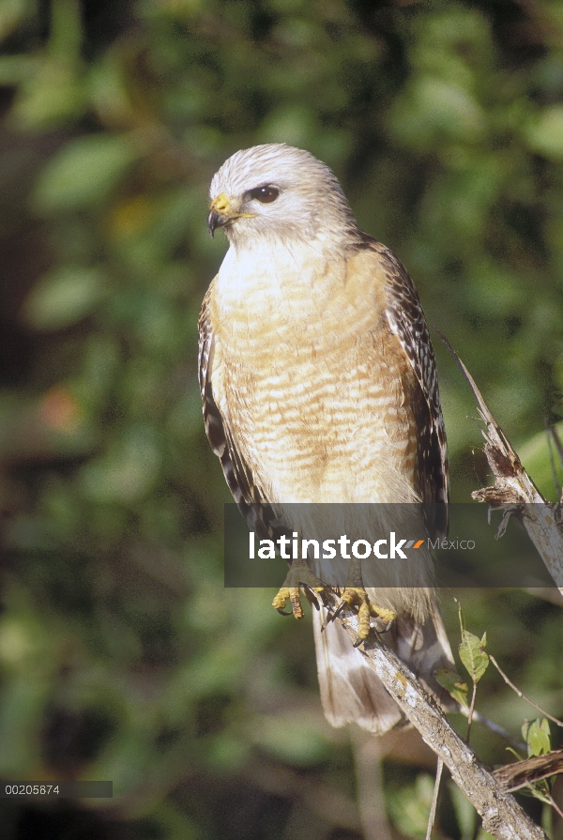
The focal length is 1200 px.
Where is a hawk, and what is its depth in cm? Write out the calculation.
Pixel: (321, 392)
Opposite edges: (269, 144), (391, 725)
Apparent size = sqrt((391 - 269)**2 + (725 - 144)**2) = 594 px
Real size ~ 40.0 cm
Depth = focal length * real size / apparent size = 1200 * 40.0 / 594 = 80.8 cm
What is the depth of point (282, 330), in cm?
77.8
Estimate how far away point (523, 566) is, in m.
0.92
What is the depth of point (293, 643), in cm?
111.3
